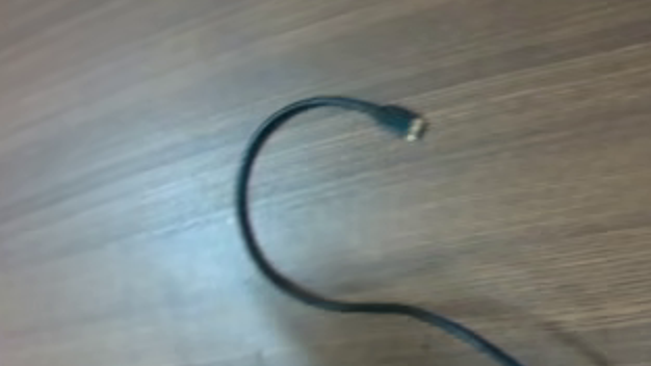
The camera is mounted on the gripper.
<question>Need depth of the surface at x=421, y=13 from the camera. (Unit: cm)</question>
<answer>41.9 cm.</answer>
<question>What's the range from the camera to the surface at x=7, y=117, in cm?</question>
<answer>57.6 cm.</answer>
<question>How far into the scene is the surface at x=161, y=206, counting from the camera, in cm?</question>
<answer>49.5 cm.</answer>
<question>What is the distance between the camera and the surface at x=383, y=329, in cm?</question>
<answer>40.7 cm.</answer>
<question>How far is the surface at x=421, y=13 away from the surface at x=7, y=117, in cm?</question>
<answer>35.5 cm.</answer>
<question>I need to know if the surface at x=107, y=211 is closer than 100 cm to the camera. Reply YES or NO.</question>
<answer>YES.</answer>
